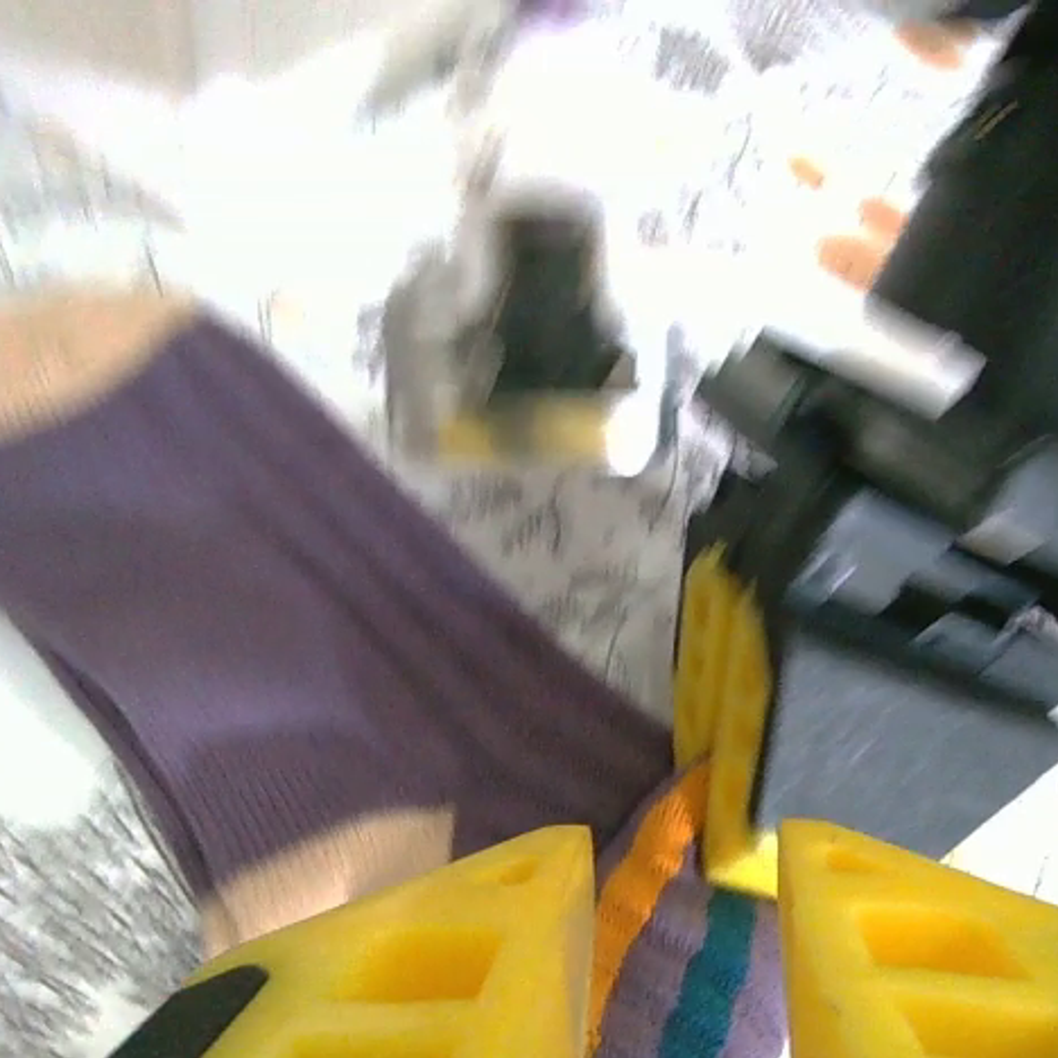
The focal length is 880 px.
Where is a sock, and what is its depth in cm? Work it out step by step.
Location: (335, 713)
Opposite edges: (119, 758), (385, 477)
Apparent span = √((385 - 119)² + (758 - 477)²) = 387 px
Physical span ≈ 7.8 cm
Distance from the camera = focal length × physical span / apparent span = 880 × 7.8 / 387 = 17.7 cm
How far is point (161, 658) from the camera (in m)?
0.17
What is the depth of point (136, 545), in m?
0.18
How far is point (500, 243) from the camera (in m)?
0.10
